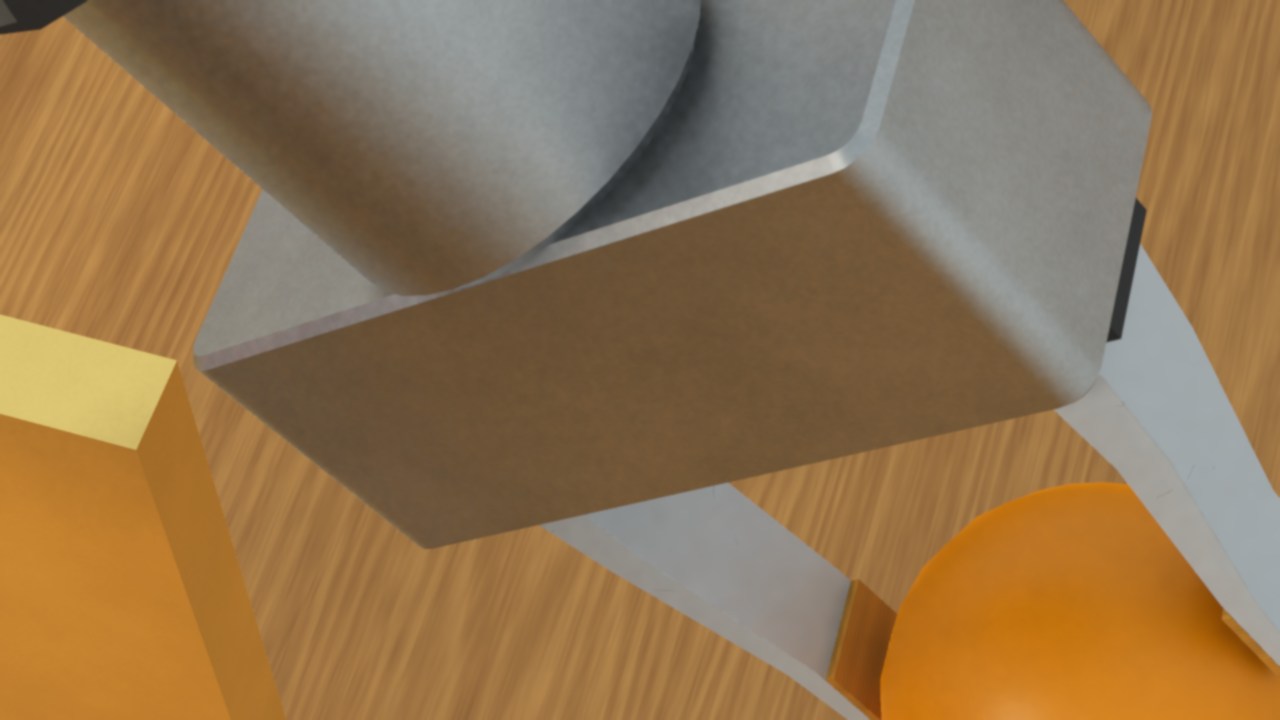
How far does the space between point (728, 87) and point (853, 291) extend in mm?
32

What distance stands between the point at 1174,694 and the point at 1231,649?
1.3 cm

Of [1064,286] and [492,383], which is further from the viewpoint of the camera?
[492,383]

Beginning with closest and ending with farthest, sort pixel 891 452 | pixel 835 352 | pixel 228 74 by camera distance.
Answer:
pixel 228 74 < pixel 835 352 < pixel 891 452

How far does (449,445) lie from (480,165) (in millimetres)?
71

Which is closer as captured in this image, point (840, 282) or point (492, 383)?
point (840, 282)

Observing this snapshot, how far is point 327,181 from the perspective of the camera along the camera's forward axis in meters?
0.339

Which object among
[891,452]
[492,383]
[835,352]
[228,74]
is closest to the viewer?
[228,74]

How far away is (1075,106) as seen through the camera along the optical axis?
0.353 meters

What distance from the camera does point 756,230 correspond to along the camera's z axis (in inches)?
13.02

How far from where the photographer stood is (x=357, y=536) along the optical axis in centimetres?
160.8

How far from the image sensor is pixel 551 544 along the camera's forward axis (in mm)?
1605

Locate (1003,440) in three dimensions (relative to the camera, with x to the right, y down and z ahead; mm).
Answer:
(231, 51, 1642)

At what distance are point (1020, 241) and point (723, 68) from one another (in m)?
0.046

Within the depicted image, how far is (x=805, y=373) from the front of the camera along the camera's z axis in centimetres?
35.4

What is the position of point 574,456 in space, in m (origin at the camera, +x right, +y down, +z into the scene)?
(-0.010, 0.014, 0.388)

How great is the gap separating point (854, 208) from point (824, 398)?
0.043m

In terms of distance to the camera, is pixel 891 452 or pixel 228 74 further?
pixel 891 452

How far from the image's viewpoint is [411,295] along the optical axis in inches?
14.08

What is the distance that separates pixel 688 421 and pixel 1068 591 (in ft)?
0.282

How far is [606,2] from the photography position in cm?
33.7

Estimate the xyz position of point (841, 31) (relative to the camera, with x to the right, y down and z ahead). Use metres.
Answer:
(0.026, -0.042, 0.332)

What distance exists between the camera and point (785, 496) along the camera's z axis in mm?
1622
